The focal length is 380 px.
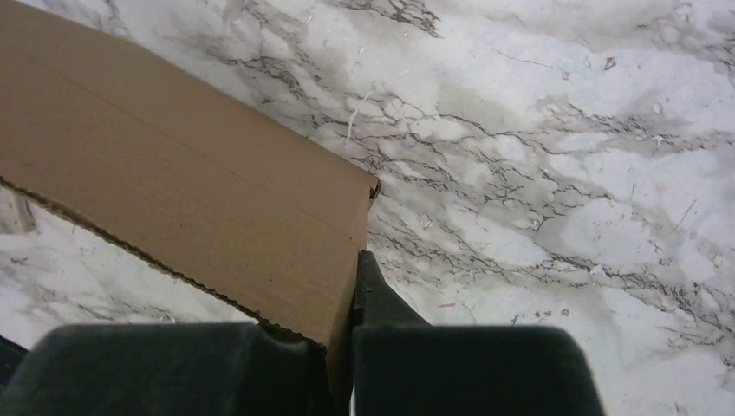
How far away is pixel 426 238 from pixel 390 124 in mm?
81

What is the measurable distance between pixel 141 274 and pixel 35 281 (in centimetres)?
9.0

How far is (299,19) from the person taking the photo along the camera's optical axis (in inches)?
8.95

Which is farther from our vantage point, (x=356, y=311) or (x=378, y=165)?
(x=378, y=165)

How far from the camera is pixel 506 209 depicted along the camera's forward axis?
0.249 m

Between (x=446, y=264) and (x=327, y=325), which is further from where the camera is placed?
(x=446, y=264)

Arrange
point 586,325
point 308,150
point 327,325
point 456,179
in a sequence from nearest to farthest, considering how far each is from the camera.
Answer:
point 327,325 < point 308,150 < point 456,179 < point 586,325

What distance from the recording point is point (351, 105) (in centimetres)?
23.9

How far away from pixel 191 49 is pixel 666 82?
0.292 m

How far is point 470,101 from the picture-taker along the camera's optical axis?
23.3 cm

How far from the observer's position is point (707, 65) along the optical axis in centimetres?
21.7

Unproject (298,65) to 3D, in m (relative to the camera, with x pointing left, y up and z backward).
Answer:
(0.045, 0.090, -0.234)

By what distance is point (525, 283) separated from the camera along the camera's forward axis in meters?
0.262

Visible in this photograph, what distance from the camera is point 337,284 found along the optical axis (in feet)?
0.338

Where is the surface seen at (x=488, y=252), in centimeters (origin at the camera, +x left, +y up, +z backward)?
(-8.1, -2.9, -25.8)

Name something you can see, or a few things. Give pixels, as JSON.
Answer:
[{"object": "paper box", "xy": [173, 199]}]

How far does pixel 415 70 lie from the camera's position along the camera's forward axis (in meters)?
0.230

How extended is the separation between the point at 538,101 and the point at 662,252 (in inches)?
5.27
